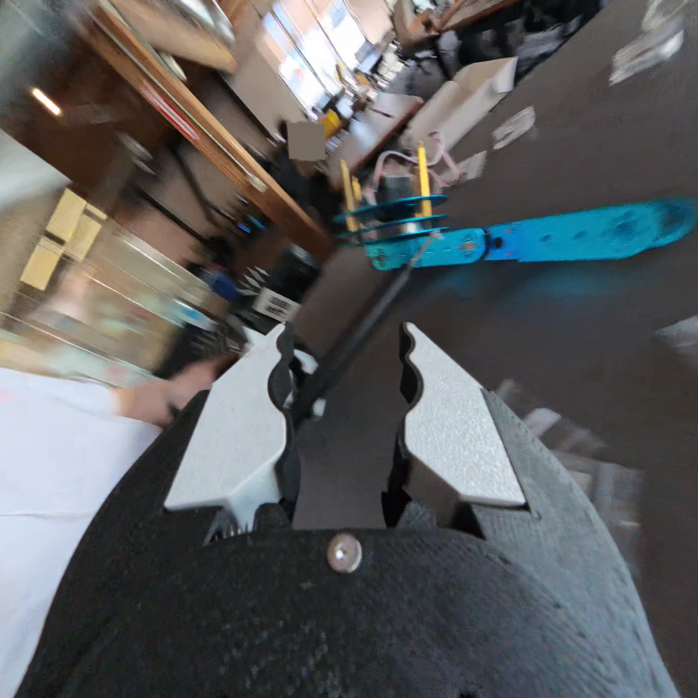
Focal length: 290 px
(1) How much further from the camera does the spot at (x=103, y=16) appear to be than the spot at (x=565, y=358)?
Solution: around 204 centimetres
(2) Depth to the spot at (x=95, y=90), please.
Solution: around 405 centimetres
(3) Say which is nearer to the lens: the spot at (x=536, y=520) or the spot at (x=195, y=354).
Solution: the spot at (x=536, y=520)
